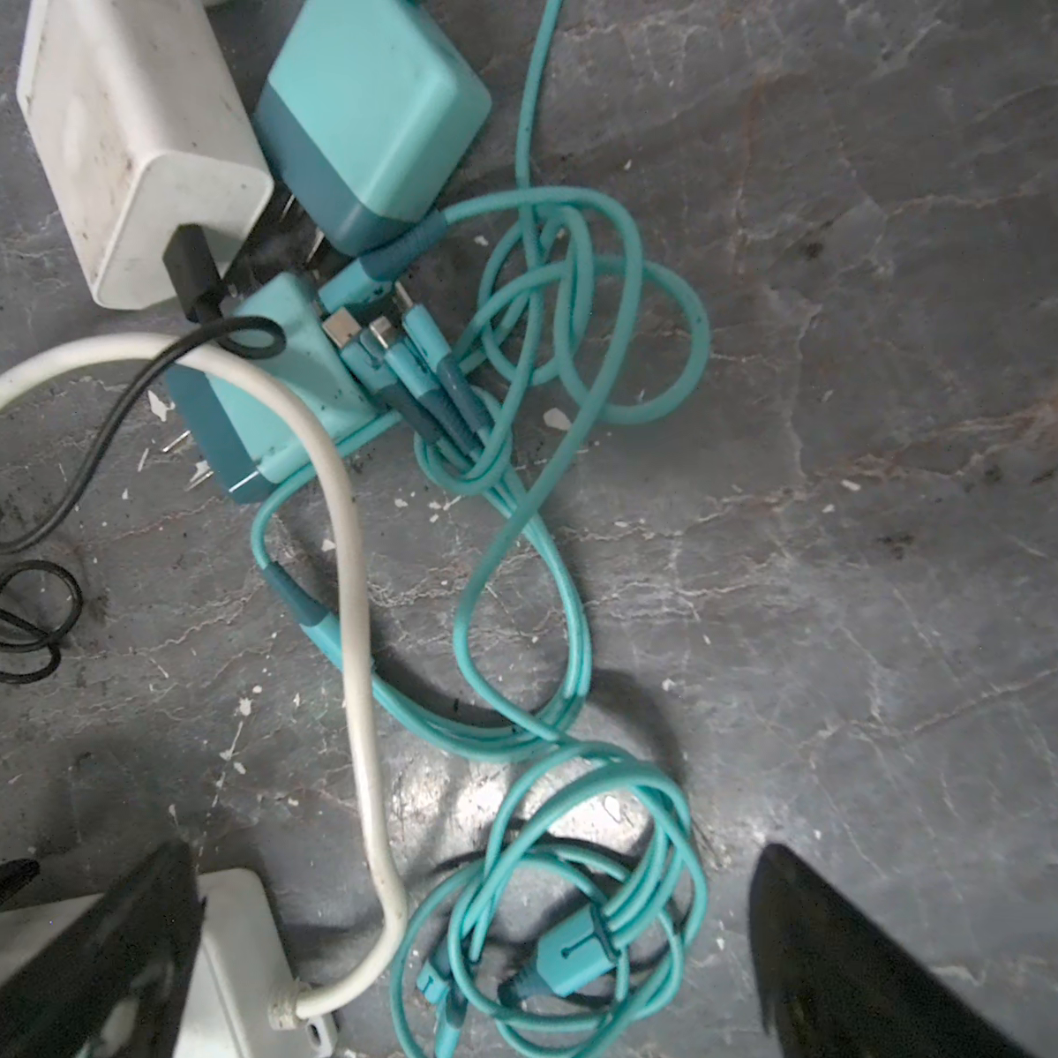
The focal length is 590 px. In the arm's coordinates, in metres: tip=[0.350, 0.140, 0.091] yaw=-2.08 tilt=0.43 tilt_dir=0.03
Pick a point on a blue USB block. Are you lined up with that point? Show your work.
Blue USB block: at (375, 101)
Going straight down, the gripper lands at: (526, 710)
Offset right in the picture: about -0.032 m
Offset up in the picture: about 0.136 m
Picture right, in the arm's axes = (cos(yaw), sin(yaw)) = (cos(-2.08), sin(-2.08)) = (-0.487, -0.873)
Picture up, in the arm's axes = (-sin(yaw), cos(yaw)) = (0.873, -0.487)
Move = offset right * picture right + offset up * picture up = -0.032 * (-0.487, -0.873) + 0.136 * (0.873, -0.487) = (0.134, -0.038) m
Target = tip + move = (0.350, 0.140) + (0.134, -0.038) = (0.484, 0.102) m
Distance to move = sqrt(0.134^2 + (-0.038)^2) = 0.139 m
Lined up (within 0.02 m)? 0.139 >= 0.02, so no
